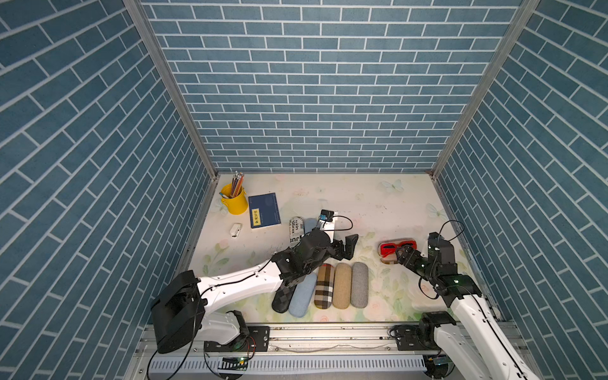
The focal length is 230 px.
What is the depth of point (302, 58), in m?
0.83
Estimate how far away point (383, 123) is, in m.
1.04
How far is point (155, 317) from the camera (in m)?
0.44
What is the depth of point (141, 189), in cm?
75.3
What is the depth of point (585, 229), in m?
0.57
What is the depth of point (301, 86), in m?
0.91
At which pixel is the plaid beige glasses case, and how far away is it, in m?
(324, 287), 0.825 m
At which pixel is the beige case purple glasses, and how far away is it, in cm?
(342, 289), 82.0 cm
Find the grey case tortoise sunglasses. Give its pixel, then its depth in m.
(359, 270), 0.868 m
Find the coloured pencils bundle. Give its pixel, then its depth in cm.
(237, 181), 98.1 cm
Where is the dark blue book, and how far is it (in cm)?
(264, 210), 107.5 cm
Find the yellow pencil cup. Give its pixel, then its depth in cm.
(237, 204), 100.4 cm
